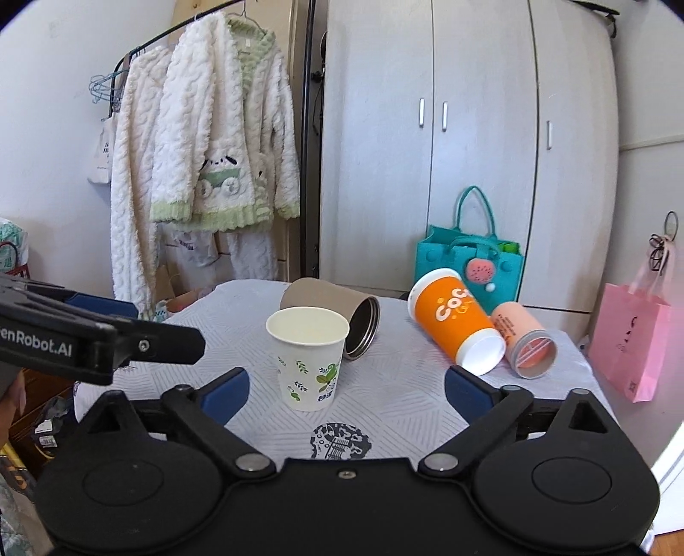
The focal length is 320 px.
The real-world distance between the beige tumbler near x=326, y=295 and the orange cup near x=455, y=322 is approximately 14.8 cm.
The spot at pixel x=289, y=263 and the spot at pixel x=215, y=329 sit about 86.9 cm from each other.
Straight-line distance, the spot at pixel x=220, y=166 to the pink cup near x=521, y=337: 73.3 cm.
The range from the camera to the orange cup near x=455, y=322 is 34.2 cm.
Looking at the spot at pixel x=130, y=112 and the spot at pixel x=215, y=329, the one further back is the spot at pixel x=130, y=112.
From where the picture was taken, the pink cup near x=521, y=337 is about 32.1 cm away.
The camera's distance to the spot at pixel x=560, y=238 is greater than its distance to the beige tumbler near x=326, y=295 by 52.2 cm.
